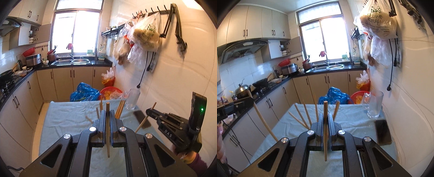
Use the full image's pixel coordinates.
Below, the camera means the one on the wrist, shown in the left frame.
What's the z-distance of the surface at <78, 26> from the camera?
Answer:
approximately 141 cm
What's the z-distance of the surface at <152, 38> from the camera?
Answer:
approximately 44 cm
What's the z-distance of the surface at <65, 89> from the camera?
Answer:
approximately 144 cm
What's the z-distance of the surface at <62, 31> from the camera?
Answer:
approximately 135 cm
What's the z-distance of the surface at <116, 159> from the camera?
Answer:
approximately 29 cm
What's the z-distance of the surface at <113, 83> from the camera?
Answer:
approximately 143 cm
